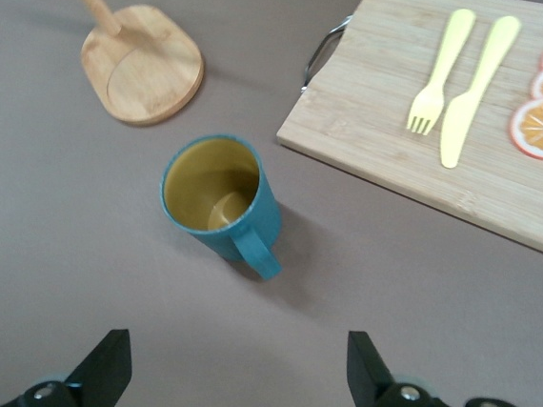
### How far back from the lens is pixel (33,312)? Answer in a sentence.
Pixel (33,312) lies at roughly 37.3 centimetres from the camera.

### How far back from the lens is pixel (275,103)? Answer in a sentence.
Pixel (275,103) lies at roughly 41.4 centimetres from the camera.

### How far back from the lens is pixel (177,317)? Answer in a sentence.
Pixel (177,317) lies at roughly 34.0 centimetres from the camera.

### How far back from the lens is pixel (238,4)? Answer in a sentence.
Pixel (238,4) lies at roughly 49.3 centimetres from the camera.

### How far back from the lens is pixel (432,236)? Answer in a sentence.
Pixel (432,236) lies at roughly 32.2 centimetres from the camera.

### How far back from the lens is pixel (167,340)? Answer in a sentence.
Pixel (167,340) lies at roughly 33.3 centimetres from the camera.

